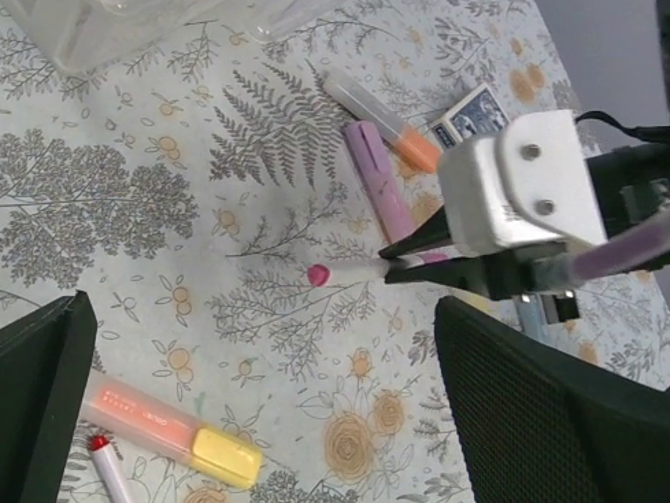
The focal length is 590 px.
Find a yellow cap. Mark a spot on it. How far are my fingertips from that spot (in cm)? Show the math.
Where the fingertips would meet: at (259, 302), depth ~ 14.9 cm
Yellow cap: at (228, 458), depth ~ 31.1 cm
Forward = object depth - fingertip depth = 31.1 - 14.9 = 16.2 cm
Right of the fingertips ~ -1.9 cm
Down from the fingertips ~ 10.3 cm
Total distance = sqrt(forward**2 + right**2 + down**2) = sqrt(16.2**2 + (-1.9)**2 + 10.3**2) = 19.3 cm
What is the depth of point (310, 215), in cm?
41.5
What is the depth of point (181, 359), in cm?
33.2
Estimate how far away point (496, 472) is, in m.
0.107
